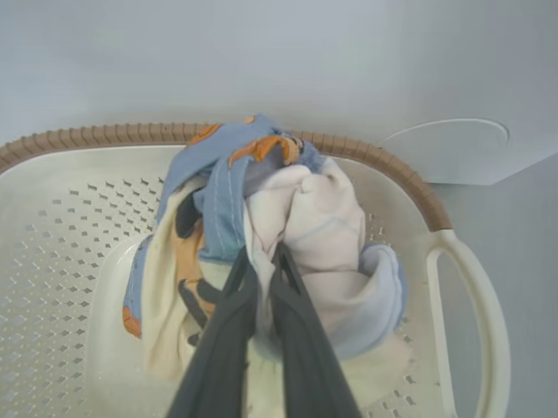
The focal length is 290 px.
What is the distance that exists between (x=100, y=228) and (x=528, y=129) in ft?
1.04

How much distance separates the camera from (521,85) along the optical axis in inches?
5.65

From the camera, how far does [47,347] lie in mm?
199

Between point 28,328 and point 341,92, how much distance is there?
25.4 centimetres

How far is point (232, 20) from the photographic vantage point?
0.343ft

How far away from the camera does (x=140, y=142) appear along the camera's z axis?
148 millimetres

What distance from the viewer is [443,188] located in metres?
0.28

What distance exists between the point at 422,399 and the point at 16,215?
0.26 meters

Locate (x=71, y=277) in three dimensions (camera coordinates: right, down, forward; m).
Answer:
(-0.166, 0.055, 0.219)

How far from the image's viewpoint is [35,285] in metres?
0.19

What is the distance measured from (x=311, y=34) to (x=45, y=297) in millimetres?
244

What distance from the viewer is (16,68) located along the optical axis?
120 mm

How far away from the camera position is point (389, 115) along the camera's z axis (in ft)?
0.56

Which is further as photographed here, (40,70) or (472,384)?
(472,384)

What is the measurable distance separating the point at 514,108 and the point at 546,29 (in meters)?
0.06

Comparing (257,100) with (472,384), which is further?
(472,384)

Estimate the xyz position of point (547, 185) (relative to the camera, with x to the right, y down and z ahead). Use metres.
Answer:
(0.283, -0.025, 0.295)

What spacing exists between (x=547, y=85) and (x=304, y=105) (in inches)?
5.04

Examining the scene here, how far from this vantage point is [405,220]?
154mm

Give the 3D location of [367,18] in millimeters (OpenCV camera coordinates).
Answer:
(34, -73, 106)

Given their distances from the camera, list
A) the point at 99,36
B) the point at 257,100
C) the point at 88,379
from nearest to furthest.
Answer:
1. the point at 99,36
2. the point at 257,100
3. the point at 88,379

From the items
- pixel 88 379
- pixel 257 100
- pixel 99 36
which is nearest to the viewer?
pixel 99 36

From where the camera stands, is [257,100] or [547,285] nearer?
[257,100]
